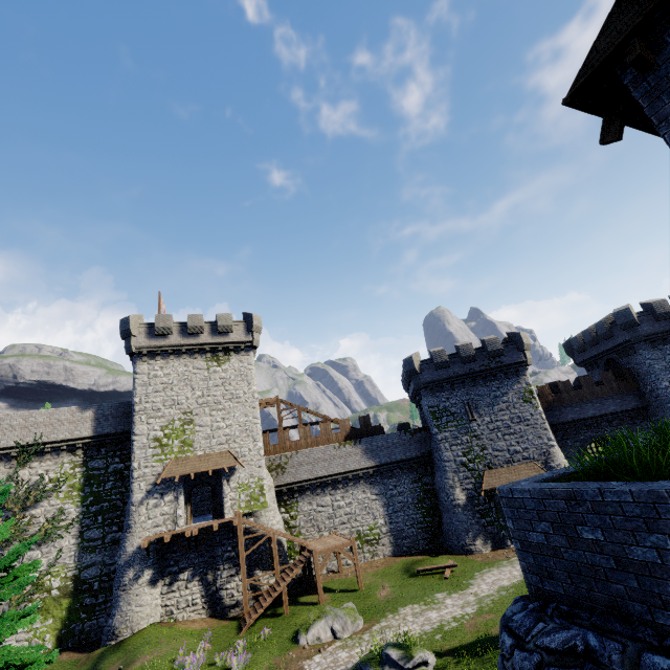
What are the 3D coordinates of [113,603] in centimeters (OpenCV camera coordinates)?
(-1456, 1766, 2203)

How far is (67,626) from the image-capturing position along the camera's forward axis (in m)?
22.9

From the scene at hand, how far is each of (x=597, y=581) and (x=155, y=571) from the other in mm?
27544

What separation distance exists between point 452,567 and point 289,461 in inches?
598

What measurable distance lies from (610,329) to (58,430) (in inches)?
1966

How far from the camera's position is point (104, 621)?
23.6 m

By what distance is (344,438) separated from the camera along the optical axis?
32.4 metres

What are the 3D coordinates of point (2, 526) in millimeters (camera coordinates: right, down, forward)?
(-11193, 6434, 11281)

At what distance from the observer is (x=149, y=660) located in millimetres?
17422

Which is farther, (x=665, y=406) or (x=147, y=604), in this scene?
(x=665, y=406)

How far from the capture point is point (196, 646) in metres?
19.4

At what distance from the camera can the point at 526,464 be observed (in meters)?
28.8

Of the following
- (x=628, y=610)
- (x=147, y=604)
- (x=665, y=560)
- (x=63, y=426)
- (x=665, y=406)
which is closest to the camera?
(x=665, y=560)

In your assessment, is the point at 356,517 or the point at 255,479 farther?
the point at 356,517

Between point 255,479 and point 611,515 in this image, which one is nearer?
point 611,515

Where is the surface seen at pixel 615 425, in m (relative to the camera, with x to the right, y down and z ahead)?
(26.29, 8.50, 31.45)

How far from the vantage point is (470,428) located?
30.5m

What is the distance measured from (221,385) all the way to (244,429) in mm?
4365

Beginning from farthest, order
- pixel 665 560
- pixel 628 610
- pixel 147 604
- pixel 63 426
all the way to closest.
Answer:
pixel 63 426
pixel 147 604
pixel 628 610
pixel 665 560

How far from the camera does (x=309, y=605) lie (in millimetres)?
22516

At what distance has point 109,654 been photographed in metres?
19.5

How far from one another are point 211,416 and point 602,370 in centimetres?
4013

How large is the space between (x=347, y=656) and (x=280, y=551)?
1081 centimetres
